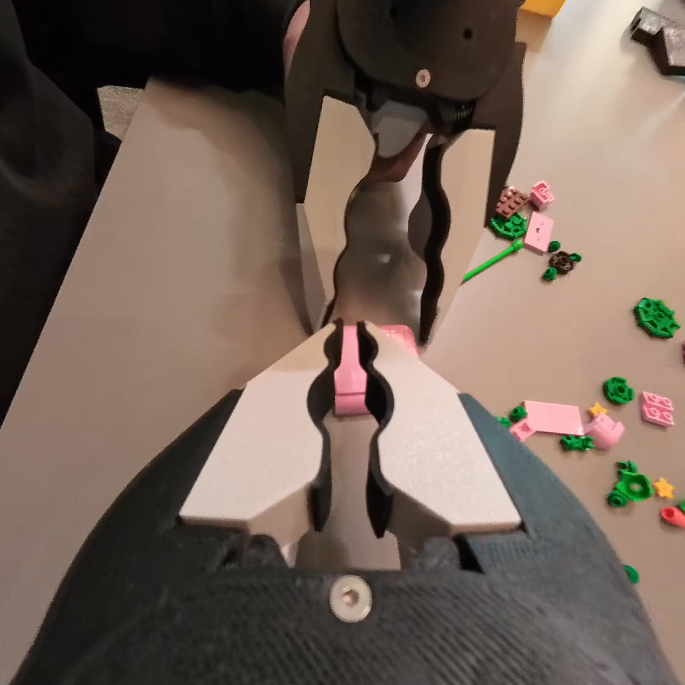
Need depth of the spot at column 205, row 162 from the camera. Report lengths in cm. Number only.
23.0
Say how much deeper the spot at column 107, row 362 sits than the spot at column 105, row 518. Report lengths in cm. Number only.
10.5
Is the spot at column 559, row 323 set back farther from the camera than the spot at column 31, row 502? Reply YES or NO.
YES
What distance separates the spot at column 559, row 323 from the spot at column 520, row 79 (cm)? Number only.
13.4
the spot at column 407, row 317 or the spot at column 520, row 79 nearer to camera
spot at column 520, row 79
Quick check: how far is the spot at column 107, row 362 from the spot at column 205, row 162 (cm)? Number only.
13.9
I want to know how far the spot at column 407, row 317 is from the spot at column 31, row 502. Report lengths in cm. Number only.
19.1
